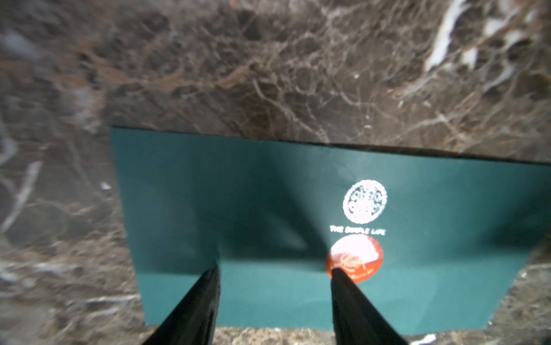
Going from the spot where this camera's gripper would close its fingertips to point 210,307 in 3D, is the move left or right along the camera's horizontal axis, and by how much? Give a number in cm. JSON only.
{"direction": "left", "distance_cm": 2.6}

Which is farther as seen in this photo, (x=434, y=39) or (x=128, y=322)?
(x=128, y=322)

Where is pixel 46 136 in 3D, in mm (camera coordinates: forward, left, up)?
(75, 88, 11)

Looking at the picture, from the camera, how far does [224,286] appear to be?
0.107m

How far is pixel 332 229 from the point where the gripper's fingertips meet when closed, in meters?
0.037

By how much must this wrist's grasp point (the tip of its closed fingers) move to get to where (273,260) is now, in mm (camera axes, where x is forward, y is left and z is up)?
(6, -1, 5)

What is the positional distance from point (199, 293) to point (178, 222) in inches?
1.23

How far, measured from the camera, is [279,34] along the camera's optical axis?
2.65 inches

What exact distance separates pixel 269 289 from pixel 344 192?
0.066 meters

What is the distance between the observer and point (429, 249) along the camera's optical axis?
10.2 cm

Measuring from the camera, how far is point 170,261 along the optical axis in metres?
0.099

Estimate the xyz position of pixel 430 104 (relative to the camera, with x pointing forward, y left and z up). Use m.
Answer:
(0.078, -0.065, 0.024)

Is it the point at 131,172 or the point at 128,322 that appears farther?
the point at 128,322

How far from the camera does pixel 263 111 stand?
76mm

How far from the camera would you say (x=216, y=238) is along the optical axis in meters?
0.095

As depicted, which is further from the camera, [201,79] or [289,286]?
[289,286]

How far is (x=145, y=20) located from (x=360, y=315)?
117 millimetres

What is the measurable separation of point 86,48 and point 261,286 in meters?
0.123

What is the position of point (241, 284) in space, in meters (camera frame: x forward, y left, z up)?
(0.107, 0.016, -0.061)

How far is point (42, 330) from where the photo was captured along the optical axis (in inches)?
4.39

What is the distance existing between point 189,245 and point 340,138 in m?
0.086

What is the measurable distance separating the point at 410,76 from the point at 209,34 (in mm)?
76

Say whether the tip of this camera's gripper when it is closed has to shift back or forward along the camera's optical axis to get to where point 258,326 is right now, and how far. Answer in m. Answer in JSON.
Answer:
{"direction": "forward", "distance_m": 0.024}

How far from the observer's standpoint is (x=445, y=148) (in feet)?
0.278

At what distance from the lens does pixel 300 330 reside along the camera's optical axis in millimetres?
122
